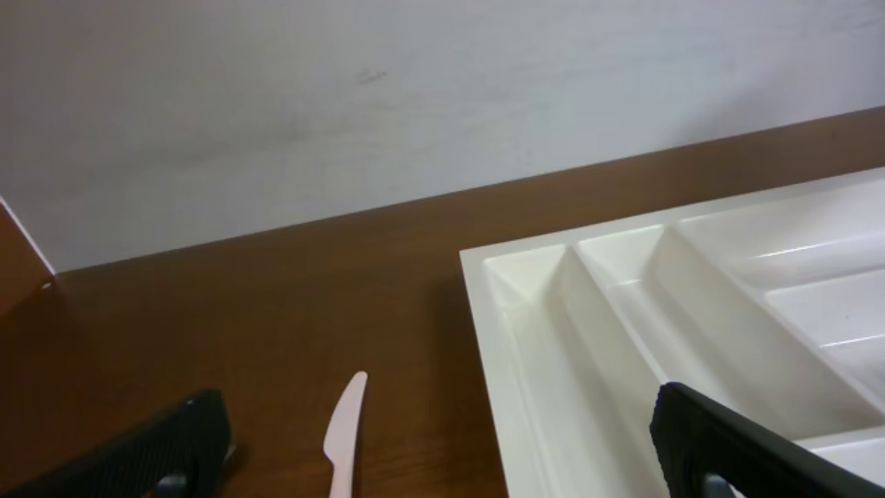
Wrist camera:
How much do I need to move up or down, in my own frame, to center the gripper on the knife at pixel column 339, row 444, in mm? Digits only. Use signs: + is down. +176
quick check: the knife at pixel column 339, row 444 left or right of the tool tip left
